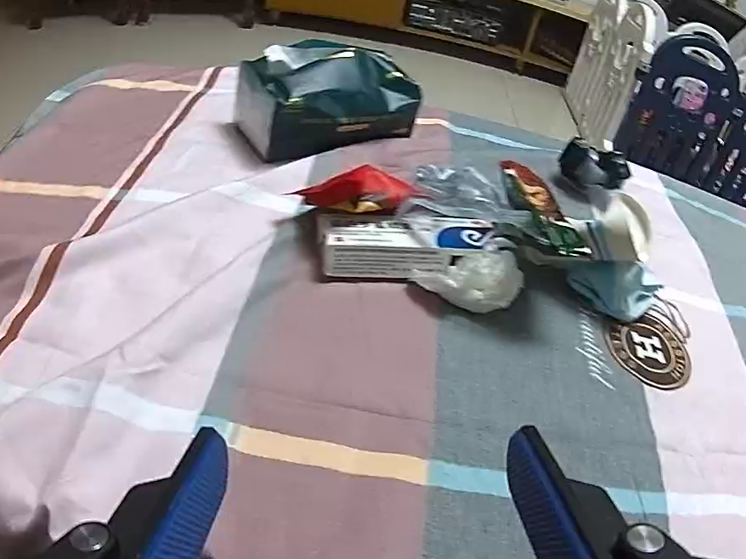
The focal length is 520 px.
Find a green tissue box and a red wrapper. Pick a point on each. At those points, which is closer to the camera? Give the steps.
Green tissue box: pixel (327, 107), depth ≈ 42.4 cm
Red wrapper: pixel (357, 188), depth ≈ 35.4 cm
Depths: 35.4 < 42.4
Closer: red wrapper
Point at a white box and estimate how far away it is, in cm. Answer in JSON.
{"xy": [387, 251], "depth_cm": 34.7}
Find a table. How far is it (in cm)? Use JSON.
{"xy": [302, 370], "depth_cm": 29.3}
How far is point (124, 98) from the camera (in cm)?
48.8
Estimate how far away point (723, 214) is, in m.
0.561
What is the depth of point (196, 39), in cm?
194.7
